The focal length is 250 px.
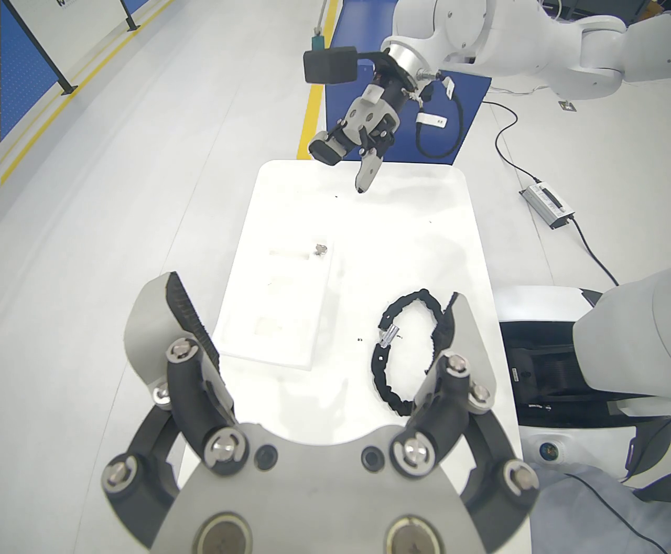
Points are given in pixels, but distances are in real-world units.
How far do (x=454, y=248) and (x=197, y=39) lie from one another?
3699 mm

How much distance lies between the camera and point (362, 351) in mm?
506

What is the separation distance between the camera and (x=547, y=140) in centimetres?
167.2

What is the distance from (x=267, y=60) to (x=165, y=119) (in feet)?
3.73

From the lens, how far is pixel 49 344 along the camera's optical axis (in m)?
1.16

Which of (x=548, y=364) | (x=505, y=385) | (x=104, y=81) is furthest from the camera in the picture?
(x=104, y=81)

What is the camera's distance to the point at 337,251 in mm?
613

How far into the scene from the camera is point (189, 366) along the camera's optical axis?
74mm

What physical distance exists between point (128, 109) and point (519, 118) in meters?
3.20

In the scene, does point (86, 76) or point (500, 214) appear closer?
point (500, 214)

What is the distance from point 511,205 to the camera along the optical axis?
1437 mm

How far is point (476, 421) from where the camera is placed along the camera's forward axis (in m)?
0.07

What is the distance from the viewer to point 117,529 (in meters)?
0.84

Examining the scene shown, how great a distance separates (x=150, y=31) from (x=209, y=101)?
222.9 cm

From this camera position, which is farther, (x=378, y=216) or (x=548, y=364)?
(x=548, y=364)

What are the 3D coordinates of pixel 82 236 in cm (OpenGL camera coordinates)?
(-145.2, 27.5, -145.0)

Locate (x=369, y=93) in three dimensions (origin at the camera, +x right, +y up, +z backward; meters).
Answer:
(0.064, 0.246, -0.319)

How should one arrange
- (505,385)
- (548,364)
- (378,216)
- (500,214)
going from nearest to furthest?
1. (505,385)
2. (378,216)
3. (548,364)
4. (500,214)

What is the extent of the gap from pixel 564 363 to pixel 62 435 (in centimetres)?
194.9

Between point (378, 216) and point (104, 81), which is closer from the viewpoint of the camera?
point (378, 216)

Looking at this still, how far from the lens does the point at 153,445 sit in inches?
2.74

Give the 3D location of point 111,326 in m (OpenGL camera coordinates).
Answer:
(-1.033, -0.220, -1.197)

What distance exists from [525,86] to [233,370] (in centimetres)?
305.7
